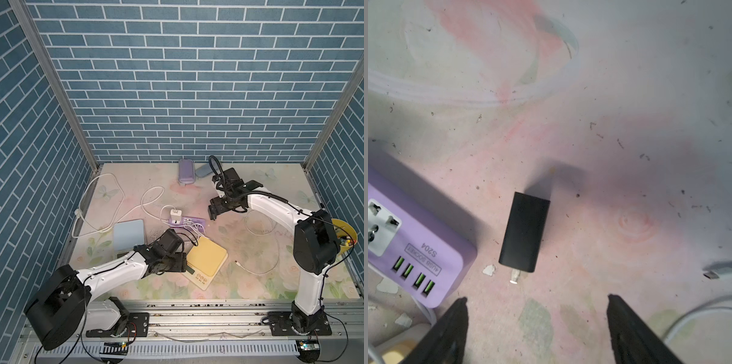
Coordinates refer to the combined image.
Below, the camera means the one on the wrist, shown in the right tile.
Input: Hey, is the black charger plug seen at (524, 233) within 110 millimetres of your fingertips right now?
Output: Yes
